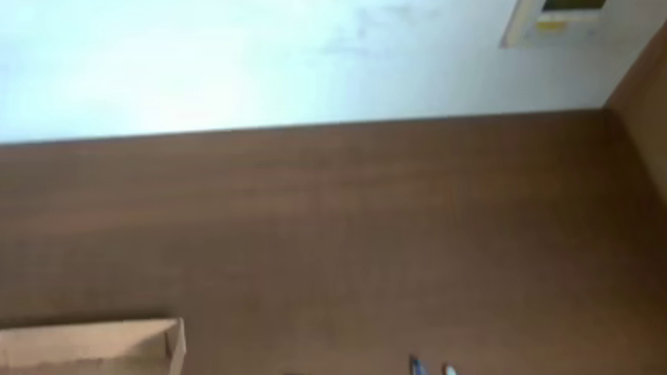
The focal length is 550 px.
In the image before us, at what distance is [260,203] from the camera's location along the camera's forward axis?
2.343 ft

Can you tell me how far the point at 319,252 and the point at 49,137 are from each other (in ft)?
1.318

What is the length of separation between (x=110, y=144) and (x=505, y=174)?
0.550 metres

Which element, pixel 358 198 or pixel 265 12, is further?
pixel 358 198

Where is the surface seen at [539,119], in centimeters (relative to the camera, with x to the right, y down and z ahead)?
(31.6, -10.4, 84.4)

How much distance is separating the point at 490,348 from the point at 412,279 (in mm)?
120

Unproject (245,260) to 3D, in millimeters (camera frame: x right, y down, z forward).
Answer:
(-107, 90, 664)

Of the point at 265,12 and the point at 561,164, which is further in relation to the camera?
the point at 561,164

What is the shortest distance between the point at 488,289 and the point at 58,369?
49.0 centimetres

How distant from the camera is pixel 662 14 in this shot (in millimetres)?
728

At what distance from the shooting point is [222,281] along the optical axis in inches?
25.38

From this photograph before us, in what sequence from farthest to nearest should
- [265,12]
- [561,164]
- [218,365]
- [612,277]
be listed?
[561,164]
[612,277]
[265,12]
[218,365]

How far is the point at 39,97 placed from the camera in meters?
0.685

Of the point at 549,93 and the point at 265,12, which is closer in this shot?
the point at 265,12

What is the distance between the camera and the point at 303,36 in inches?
26.54

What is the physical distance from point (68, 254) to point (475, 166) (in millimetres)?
545

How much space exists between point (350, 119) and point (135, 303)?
15.33 inches

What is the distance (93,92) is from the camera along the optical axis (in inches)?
27.28

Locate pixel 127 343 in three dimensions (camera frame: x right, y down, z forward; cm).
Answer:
(-21.8, 16.5, 57.1)

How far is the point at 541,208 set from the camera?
2.438 feet

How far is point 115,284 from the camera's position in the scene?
633mm

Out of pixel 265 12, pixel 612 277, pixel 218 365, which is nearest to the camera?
pixel 218 365

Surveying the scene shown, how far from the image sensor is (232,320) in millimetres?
618
